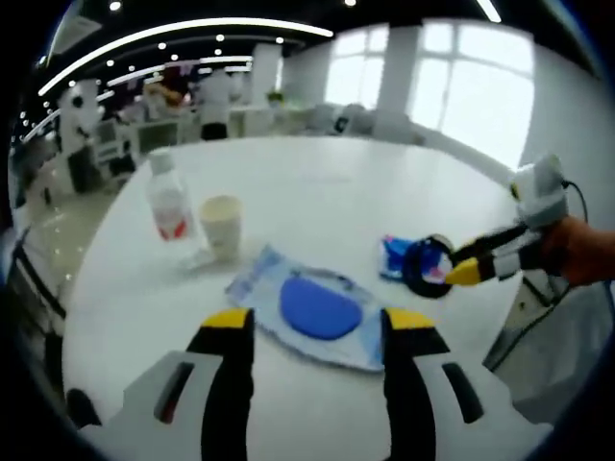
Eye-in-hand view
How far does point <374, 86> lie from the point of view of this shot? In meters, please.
That's 2.747 m.

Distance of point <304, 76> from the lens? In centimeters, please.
About 436.4 cm from the camera.

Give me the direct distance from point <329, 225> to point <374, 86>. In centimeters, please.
About 343.8 cm.

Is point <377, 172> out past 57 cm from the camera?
yes

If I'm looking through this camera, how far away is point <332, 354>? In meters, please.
Roughly 0.195 m from the viewpoint.

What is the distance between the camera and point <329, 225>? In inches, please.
It's roughly 15.8 in from the lens.

